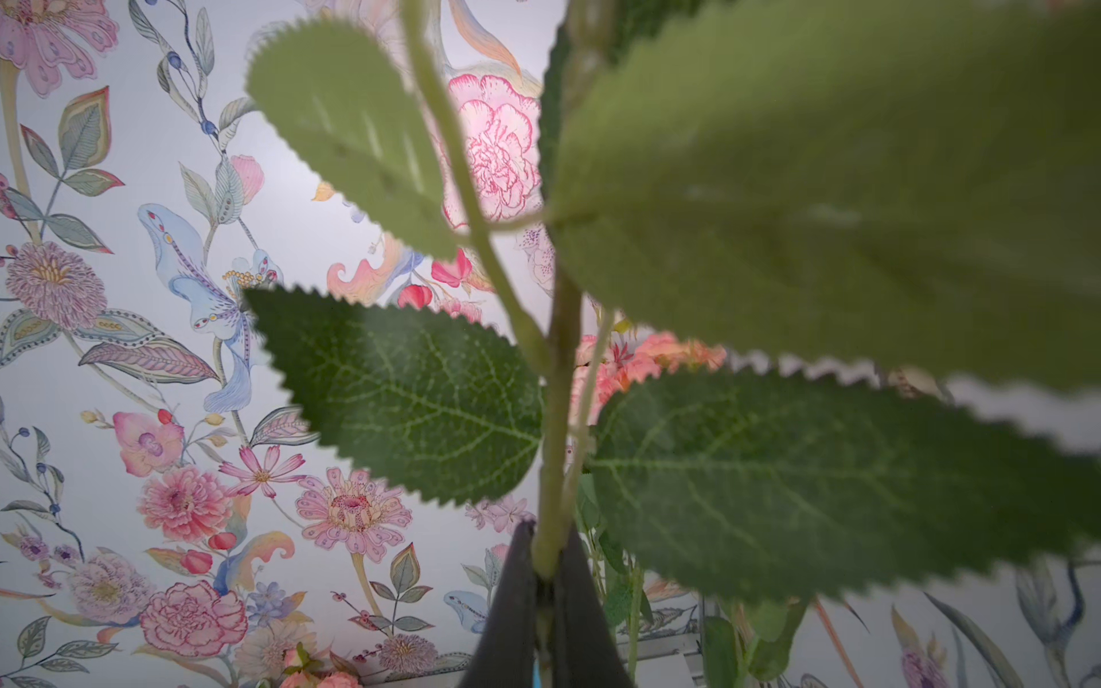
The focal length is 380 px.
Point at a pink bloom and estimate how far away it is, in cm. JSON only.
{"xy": [192, 622], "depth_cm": 56.1}
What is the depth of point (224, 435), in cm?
48.7
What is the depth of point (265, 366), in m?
0.467
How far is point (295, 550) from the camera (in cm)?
53.4
